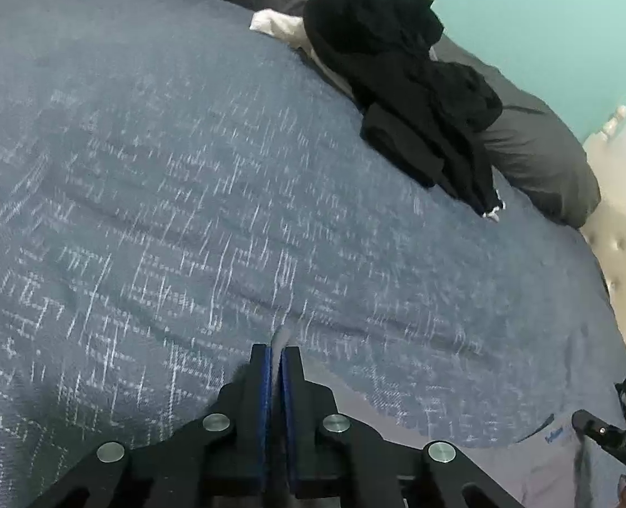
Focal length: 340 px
From the viewpoint, the surface at (539, 327) is farther than the surface at (354, 308) by approximately 18 cm.
From the viewpoint, the surface at (56, 43) is farther than the surface at (133, 422) by approximately 10 cm.
From the viewpoint, the surface at (144, 125) is farther than the surface at (361, 443) by approximately 12 cm.
